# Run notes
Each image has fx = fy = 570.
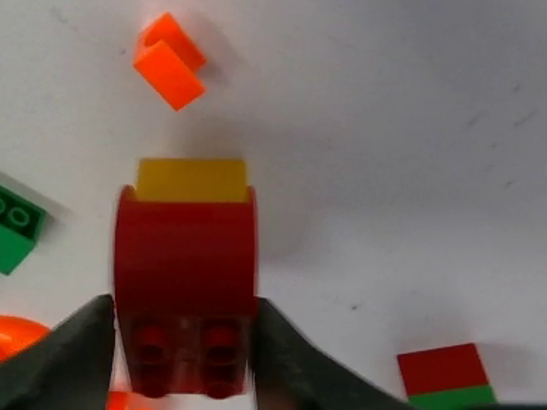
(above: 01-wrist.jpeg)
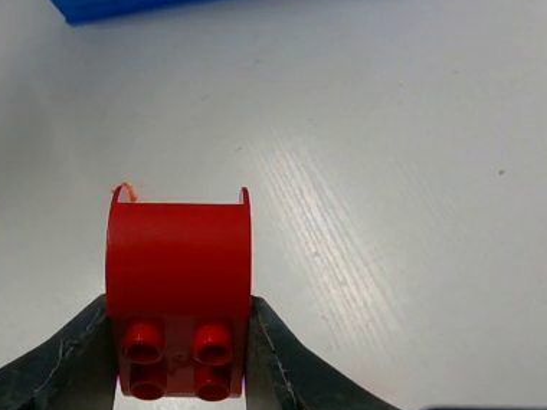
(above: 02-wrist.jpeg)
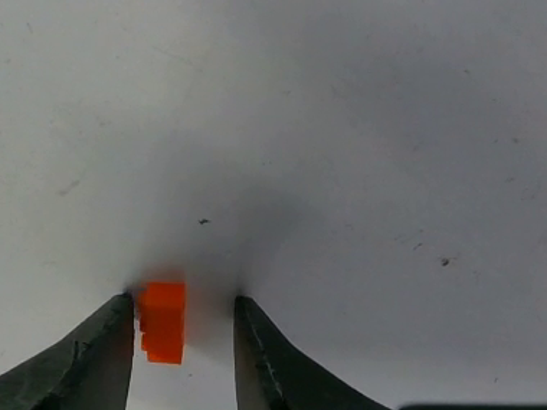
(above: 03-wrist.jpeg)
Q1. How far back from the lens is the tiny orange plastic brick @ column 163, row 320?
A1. The tiny orange plastic brick @ column 163, row 320 is at a depth of 15.1 cm.

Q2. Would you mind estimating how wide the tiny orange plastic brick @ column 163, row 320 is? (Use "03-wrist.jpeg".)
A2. A gripper closing on the tiny orange plastic brick @ column 163, row 320 needs an opening of about 1.2 cm.

